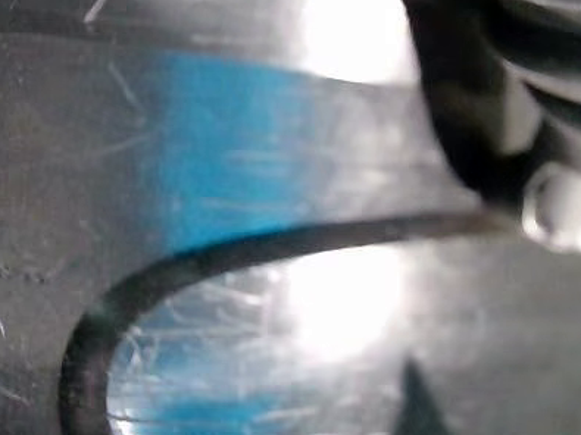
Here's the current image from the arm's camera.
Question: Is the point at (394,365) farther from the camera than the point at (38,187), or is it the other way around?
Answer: the point at (394,365)

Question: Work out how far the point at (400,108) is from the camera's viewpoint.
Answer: approx. 9.0 centimetres

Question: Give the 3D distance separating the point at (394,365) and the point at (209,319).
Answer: approx. 4.3 centimetres

